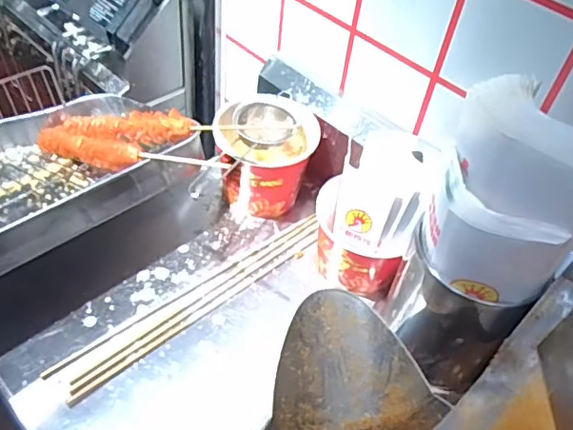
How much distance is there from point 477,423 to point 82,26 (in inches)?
29.70

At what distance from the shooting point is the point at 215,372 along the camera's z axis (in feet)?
1.937

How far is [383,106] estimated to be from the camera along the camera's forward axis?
70.7 cm

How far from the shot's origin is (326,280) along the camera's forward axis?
0.658 m

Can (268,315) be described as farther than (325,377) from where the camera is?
Yes

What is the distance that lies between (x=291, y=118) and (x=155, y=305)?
11.25 inches

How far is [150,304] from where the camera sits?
2.000 feet

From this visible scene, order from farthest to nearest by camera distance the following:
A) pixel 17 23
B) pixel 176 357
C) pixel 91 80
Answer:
pixel 17 23
pixel 91 80
pixel 176 357

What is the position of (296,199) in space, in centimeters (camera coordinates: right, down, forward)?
(1.3, -2.1, 73.4)

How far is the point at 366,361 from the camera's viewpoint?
517 mm

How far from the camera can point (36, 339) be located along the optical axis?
559 mm

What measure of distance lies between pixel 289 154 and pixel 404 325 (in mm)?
285

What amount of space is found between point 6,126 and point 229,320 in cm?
39.8

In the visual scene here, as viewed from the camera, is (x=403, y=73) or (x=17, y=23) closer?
(x=403, y=73)

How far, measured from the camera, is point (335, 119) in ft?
2.260

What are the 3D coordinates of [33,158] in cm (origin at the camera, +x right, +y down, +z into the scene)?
(-33.3, -7.5, 72.0)

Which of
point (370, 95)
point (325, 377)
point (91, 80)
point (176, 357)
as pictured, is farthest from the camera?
point (91, 80)

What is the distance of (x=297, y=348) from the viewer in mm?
507

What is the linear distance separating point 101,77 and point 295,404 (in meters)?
0.581

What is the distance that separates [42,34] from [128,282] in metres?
0.500

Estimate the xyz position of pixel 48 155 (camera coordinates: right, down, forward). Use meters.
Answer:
(-0.318, -0.079, 0.727)

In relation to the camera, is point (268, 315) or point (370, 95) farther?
point (370, 95)

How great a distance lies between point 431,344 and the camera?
55.4cm
